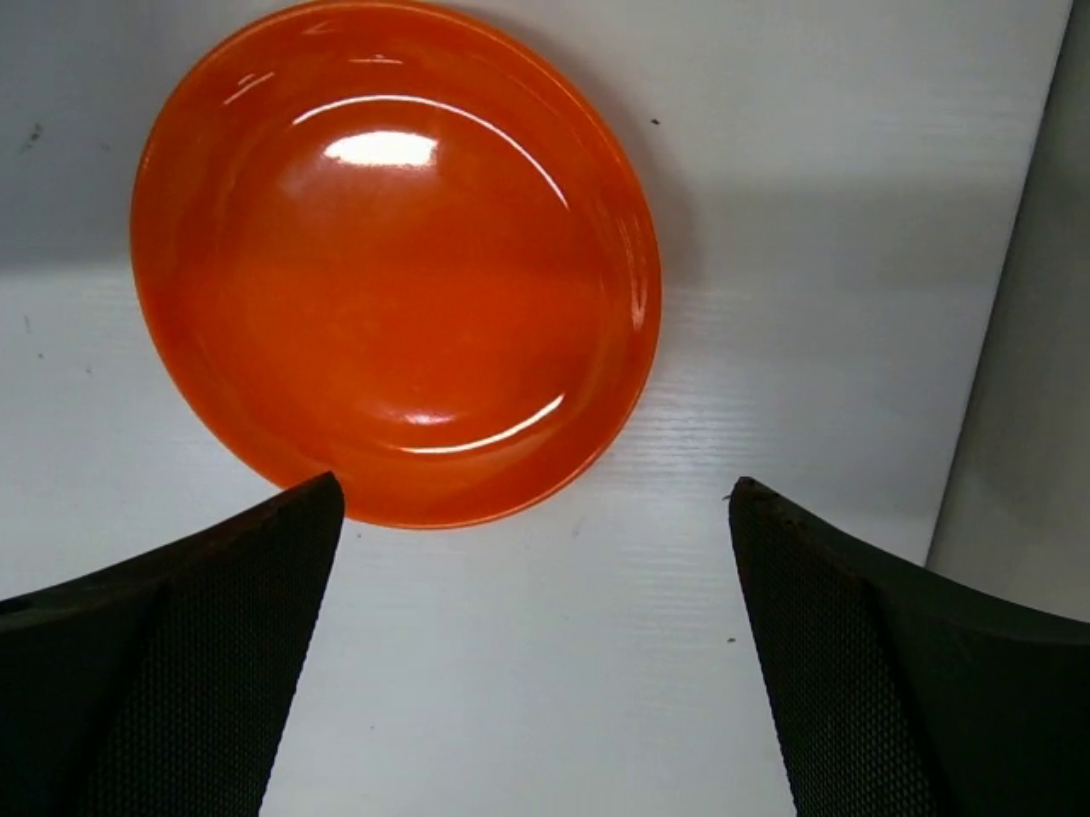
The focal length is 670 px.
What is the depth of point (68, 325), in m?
0.223
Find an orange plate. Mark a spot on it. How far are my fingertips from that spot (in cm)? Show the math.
Where the fingertips would meet: pixel (533, 489), depth ≈ 14.9 cm
Orange plate: pixel (395, 256), depth ≈ 20.1 cm
Ahead = object depth − fingertip depth = 20.1 − 14.9 = 5.2 cm
Right of the fingertips ≈ -4.4 cm
Down from the fingertips ≈ -6.4 cm
Total distance = √(ahead² + right² + down²) = √(5.2² + (-4.4)² + (-6.4)²) = 9.3 cm
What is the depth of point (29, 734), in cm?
6.2
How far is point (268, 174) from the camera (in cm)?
19.4
